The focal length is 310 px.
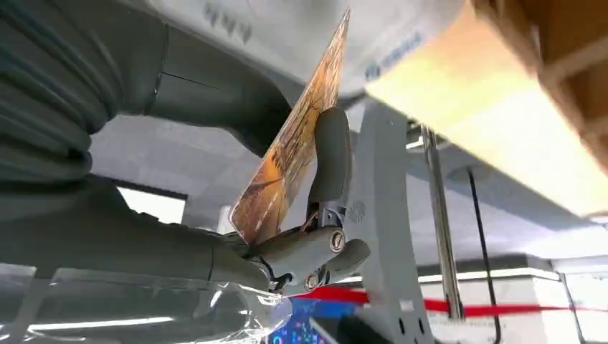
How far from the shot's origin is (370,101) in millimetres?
1353

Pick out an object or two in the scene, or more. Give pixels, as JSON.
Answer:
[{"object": "orange patterned card", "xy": [294, 150]}]
